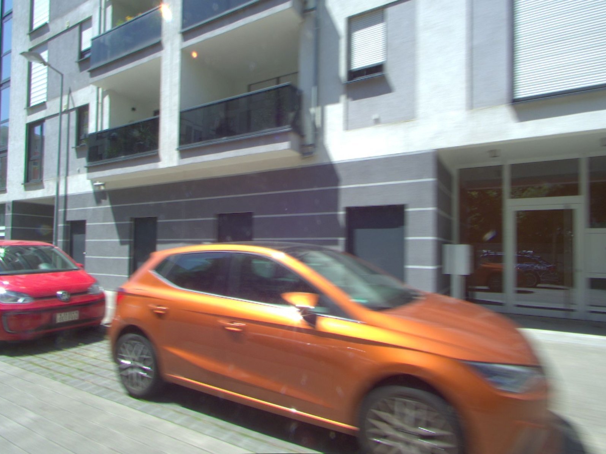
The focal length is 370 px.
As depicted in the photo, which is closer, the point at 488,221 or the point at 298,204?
the point at 298,204

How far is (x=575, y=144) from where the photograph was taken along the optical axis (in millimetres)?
7094

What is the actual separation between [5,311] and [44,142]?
38.2 feet

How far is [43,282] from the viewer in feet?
17.1

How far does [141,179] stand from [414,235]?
308 inches

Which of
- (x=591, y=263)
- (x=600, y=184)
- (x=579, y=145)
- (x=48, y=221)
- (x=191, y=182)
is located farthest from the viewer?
(x=48, y=221)

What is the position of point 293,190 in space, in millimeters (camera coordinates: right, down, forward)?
(-217, -754, 8103)

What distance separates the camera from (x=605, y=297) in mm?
10368

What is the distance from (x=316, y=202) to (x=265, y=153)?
4.84 feet

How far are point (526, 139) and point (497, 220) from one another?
237 inches

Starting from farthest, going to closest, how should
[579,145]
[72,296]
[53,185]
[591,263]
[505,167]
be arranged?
[53,185]
[505,167]
[591,263]
[579,145]
[72,296]

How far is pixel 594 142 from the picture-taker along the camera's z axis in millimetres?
6921

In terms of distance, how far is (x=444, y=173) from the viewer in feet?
25.1

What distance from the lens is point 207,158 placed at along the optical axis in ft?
28.2

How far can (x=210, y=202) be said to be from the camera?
9.25 metres

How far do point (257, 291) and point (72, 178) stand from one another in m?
11.0

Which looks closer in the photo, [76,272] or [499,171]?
[76,272]

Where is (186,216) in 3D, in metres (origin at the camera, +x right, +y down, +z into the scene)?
(-3.05, -0.26, 9.61)

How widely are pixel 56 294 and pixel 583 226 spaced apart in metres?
9.56

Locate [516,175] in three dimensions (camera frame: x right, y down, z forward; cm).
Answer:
(562, -131, 1013)

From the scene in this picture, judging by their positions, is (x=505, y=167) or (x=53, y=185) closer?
(x=505, y=167)

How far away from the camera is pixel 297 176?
8.03 metres

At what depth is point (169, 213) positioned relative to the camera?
32.7 ft
